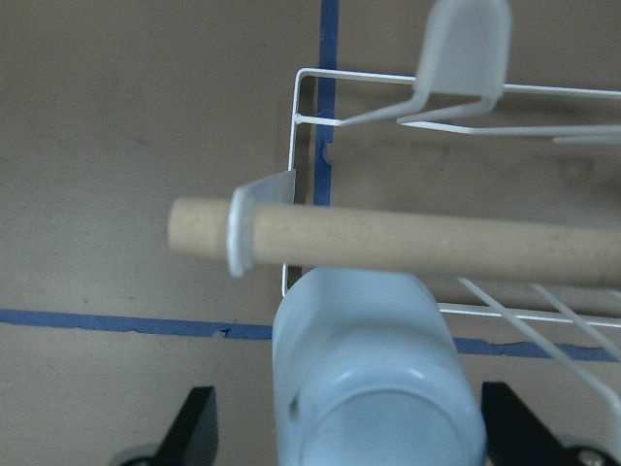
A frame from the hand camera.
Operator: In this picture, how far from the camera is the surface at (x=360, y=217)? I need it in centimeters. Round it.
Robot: 10
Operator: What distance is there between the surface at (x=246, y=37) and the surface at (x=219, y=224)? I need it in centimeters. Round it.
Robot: 19
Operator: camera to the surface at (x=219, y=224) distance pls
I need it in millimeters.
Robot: 94
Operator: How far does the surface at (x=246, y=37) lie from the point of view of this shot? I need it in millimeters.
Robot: 252
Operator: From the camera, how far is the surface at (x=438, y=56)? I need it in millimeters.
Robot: 104
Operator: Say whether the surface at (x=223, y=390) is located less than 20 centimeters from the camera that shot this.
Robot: Nope
